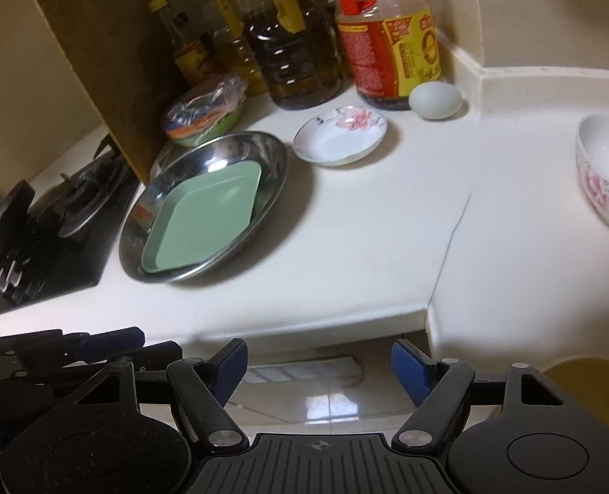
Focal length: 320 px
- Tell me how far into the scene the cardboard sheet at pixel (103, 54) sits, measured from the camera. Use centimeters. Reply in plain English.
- Depth: 33.1 centimetres.
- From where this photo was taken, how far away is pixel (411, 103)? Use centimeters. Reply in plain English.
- Roughly 32.3 centimetres.
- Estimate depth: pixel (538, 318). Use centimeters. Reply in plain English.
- The camera is 17.5 centimetres from pixel (538, 318).
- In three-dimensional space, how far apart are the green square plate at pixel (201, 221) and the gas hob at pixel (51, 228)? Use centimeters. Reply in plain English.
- Looks like 39.8 centimetres.
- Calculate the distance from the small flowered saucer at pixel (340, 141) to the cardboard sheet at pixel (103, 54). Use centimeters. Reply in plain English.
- Roughly 35.5 centimetres.
